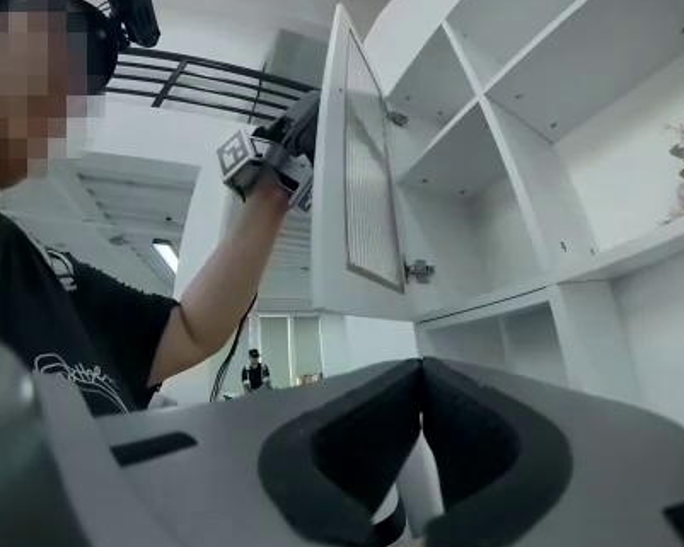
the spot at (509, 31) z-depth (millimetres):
365
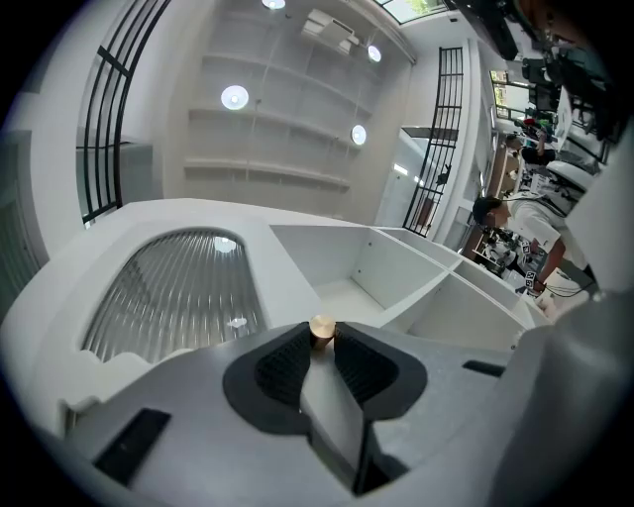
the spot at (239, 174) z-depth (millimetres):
3486
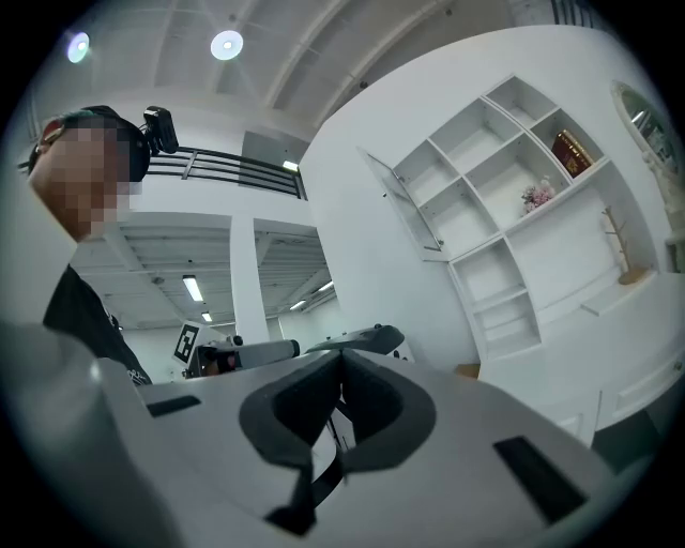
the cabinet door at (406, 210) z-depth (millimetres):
594
